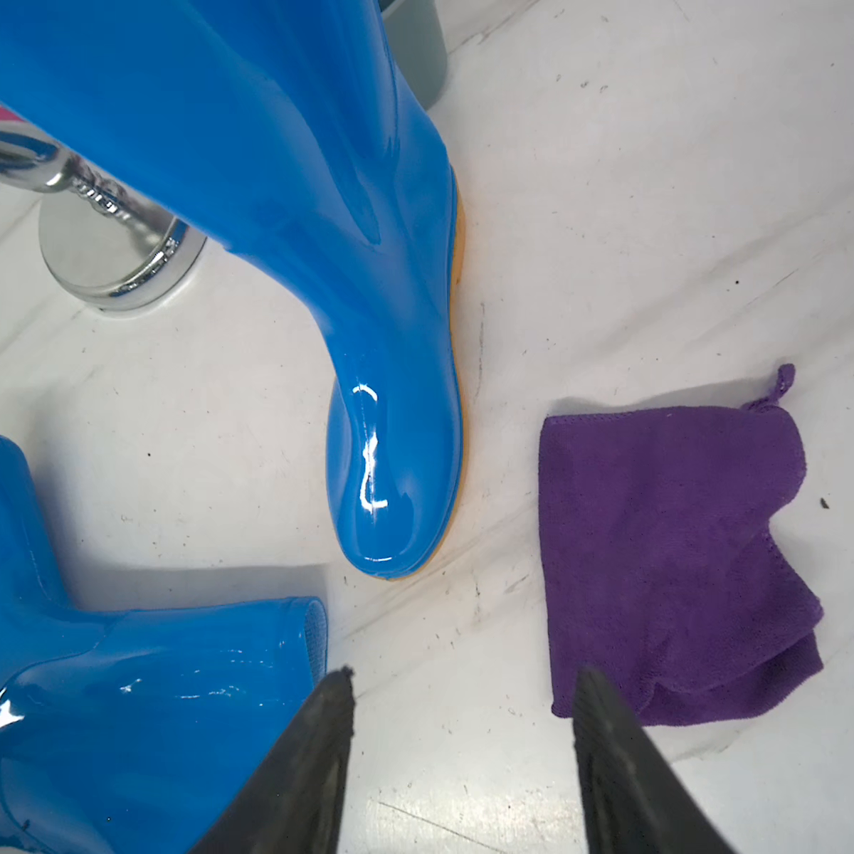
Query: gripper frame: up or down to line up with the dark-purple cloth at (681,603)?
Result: down
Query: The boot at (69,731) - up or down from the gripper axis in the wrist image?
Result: down
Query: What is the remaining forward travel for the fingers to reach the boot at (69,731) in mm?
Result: roughly 119 millimeters
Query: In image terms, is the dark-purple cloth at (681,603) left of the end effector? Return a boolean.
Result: false
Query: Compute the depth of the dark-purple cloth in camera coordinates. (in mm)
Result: roughly 231 millimeters
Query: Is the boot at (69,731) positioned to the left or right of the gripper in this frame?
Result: left
